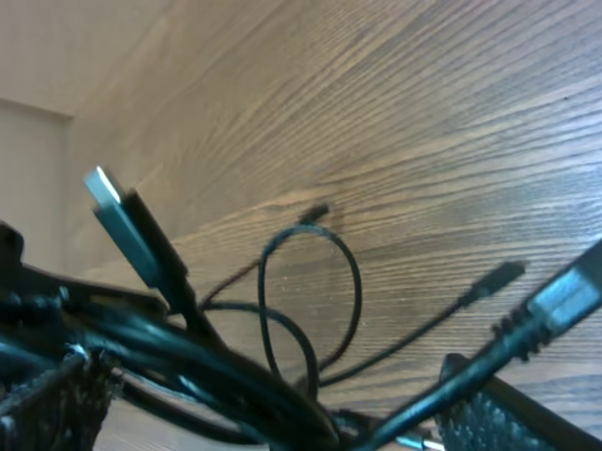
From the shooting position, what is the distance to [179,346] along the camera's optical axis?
11.1cm

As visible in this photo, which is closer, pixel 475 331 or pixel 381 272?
pixel 475 331

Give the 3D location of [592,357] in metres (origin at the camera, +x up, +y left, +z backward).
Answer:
(-0.075, -0.165, -0.238)

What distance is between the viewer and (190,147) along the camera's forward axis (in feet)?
1.82

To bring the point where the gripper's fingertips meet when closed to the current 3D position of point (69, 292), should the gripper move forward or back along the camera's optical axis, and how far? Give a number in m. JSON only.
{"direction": "forward", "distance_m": 0.026}

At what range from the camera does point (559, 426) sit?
6.4 cm

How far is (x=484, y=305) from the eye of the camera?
279mm

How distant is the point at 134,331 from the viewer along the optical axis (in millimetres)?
115

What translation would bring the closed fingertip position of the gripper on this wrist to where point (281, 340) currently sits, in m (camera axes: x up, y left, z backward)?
(-0.080, 0.015, -0.312)

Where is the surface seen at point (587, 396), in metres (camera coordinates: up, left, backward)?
(-0.097, -0.163, -0.238)

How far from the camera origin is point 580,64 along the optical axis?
251mm

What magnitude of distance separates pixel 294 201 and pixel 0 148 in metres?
0.83

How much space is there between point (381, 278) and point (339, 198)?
0.270 ft

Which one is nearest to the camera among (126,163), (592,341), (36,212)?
(592,341)

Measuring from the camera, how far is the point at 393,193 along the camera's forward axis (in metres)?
0.33

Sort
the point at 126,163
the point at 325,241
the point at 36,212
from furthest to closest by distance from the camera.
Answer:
the point at 36,212 → the point at 126,163 → the point at 325,241

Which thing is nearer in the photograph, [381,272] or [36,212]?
[381,272]

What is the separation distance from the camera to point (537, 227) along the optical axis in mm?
261

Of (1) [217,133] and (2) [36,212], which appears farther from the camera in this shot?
(2) [36,212]

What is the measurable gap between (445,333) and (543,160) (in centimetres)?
13.2

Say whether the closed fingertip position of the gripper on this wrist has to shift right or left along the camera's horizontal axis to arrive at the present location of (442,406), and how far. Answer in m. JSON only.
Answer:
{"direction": "right", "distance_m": 0.037}

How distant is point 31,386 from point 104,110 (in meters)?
0.85

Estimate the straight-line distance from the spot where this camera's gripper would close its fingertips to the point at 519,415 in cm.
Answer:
4.9

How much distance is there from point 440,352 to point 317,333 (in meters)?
0.12

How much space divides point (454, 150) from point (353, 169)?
3.53 inches

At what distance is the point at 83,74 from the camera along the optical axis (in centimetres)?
79.0

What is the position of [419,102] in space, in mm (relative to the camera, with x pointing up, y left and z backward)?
(97, -92, -322)
